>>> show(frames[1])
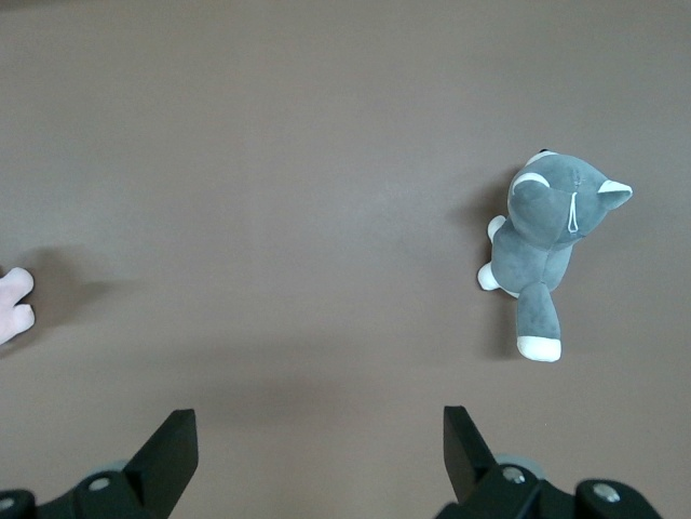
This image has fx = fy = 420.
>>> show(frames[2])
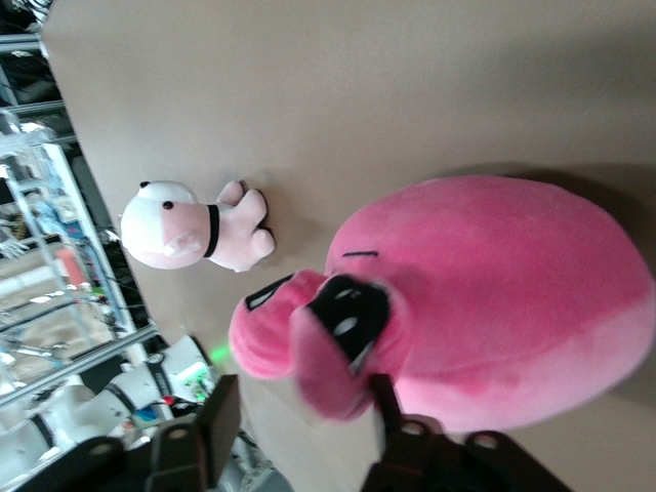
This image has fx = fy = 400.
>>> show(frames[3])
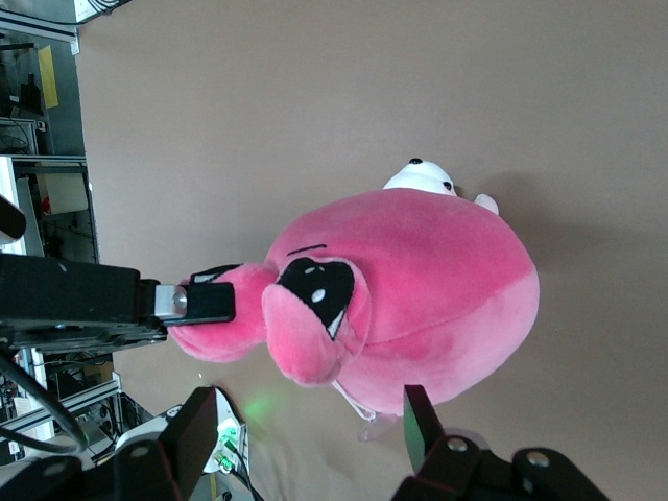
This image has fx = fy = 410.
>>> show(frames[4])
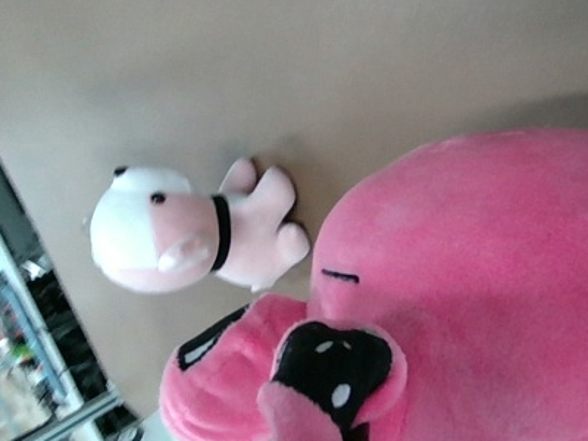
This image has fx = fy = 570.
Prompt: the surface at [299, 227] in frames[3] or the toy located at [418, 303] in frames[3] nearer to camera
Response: The toy located at [418, 303] in frames[3].

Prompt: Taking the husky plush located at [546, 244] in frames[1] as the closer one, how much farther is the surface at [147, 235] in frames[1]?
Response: 11.2 cm.

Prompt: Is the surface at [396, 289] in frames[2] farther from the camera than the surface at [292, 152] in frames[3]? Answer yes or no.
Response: No.

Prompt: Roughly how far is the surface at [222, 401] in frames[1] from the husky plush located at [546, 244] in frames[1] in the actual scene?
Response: 50.7 cm.

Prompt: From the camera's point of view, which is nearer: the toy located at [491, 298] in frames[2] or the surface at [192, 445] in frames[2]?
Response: The surface at [192, 445] in frames[2].

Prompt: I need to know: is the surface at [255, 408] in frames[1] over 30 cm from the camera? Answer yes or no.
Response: Yes.

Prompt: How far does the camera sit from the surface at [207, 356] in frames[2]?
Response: 116.8 cm.

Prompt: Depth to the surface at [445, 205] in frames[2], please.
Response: 20.1 cm.

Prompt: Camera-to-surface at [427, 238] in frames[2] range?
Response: 18.4 cm.

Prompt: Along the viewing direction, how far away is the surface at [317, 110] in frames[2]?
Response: 39.1 cm.

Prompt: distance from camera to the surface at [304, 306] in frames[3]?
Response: 18.9 cm.

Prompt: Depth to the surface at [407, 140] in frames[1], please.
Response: 63.1 cm.

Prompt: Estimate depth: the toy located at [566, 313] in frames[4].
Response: 16.5 cm.

